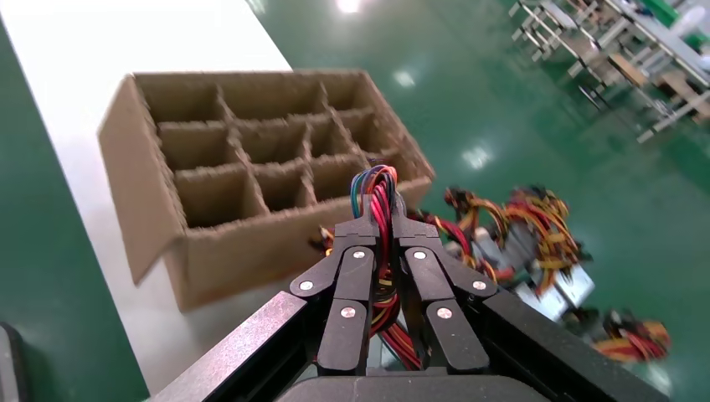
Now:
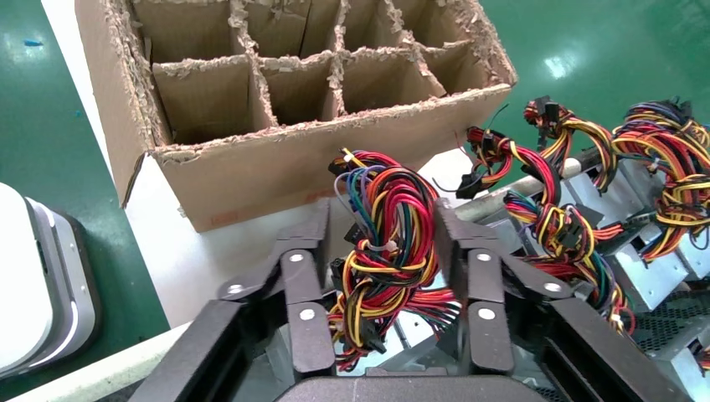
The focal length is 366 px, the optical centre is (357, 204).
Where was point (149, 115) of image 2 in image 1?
[178, 209]
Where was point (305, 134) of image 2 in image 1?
[291, 216]
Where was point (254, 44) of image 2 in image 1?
[247, 156]
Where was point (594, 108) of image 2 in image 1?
[507, 193]
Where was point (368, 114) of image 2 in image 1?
[333, 201]
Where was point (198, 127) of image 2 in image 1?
[201, 219]
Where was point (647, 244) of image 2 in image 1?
[536, 284]
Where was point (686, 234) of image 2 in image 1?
[559, 274]
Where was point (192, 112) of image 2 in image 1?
[196, 207]
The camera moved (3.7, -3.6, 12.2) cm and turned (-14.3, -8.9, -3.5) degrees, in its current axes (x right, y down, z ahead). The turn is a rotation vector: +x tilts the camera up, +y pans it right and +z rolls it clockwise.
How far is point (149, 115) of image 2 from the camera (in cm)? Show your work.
In image 1: (178, 209)
Lens distortion: small
Without the rotation = (178, 209) rotated by (14.3, 8.9, 3.5) degrees = (243, 109)
Shift in x = 243 − 149 = 94 px
Pixels from centre = 243 − 357 = -114 px
Depth = (focal length × move right − pixels from centre × move ahead) ÷ shift = (366 × 3.7 − (-114) × 12.2) ÷ 94 = (1354.2 − (-1390.8)) ÷ 94 = 2745 ÷ 94 = 29.2 cm
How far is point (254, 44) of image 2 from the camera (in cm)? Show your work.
In image 1: (247, 156)
Lens distortion: small
Without the rotation = (247, 156) rotated by (14.3, 8.9, 3.5) degrees = (308, 56)
Shift in x = 308 − 254 = 54 px
Pixels from centre = 308 − 357 = -49 px
Depth = (focal length × move right − pixels from centre × move ahead) ÷ shift = (366 × 3.7 − (-49) × 12.2) ÷ 54 = (1354.2 − (-597.8)) ÷ 54 = 1952 ÷ 54 = 36.1 cm
